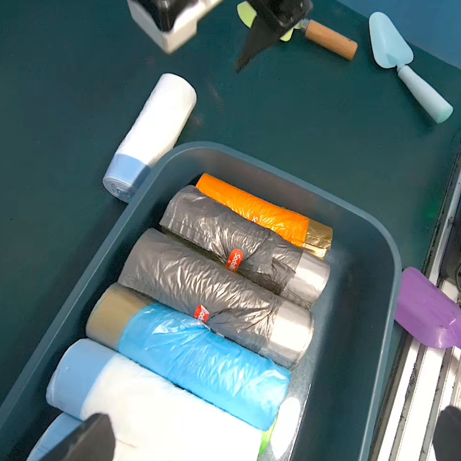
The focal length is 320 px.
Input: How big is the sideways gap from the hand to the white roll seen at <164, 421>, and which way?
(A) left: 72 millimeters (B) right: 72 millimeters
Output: (A) left: 72 millimeters
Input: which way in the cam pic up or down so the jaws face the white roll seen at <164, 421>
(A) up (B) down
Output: (B) down
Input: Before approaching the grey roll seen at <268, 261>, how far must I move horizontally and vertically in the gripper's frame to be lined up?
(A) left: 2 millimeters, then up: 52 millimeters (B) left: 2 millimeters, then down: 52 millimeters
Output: (B) left: 2 millimeters, then down: 52 millimeters
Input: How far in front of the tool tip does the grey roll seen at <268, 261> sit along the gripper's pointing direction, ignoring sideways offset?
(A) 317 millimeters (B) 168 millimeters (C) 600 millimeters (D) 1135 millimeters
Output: (B) 168 millimeters
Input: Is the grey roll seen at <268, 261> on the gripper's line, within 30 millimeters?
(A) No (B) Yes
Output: (A) No
